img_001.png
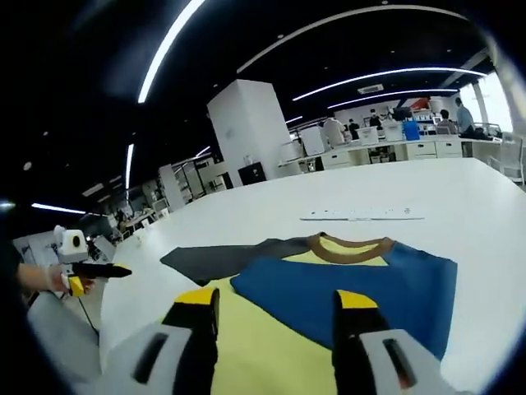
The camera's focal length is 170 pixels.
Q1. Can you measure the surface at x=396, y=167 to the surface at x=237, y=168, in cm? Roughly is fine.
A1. It comes to 272cm.

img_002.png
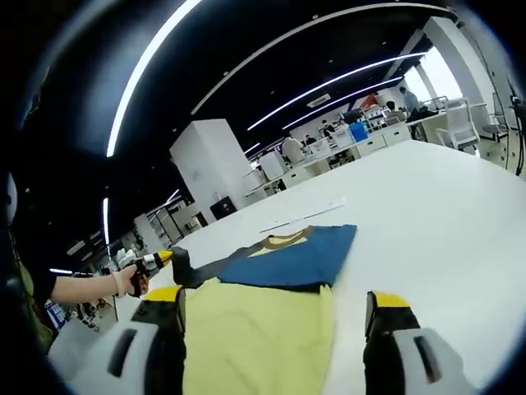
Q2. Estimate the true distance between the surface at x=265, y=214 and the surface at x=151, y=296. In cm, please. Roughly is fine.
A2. ~69cm

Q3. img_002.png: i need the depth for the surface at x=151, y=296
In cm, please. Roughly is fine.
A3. Maybe 8cm.

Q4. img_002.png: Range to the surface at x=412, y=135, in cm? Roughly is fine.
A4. The surface at x=412, y=135 sits about 159cm away.

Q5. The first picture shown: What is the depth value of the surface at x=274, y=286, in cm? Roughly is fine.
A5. Close to 22cm.

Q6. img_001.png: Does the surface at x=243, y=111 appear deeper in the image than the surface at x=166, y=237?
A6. Yes.

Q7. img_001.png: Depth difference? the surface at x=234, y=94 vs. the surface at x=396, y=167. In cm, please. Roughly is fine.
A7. The surface at x=234, y=94 is 179cm farther back.

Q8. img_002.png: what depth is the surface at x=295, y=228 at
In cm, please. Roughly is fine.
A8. Roughly 46cm.

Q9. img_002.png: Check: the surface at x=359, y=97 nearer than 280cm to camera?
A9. No.

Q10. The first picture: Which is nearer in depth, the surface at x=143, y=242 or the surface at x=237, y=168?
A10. The surface at x=143, y=242.

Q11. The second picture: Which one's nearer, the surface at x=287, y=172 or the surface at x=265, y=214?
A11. That would be the surface at x=265, y=214.

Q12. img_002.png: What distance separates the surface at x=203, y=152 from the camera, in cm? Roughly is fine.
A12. I'd estimate 273cm.

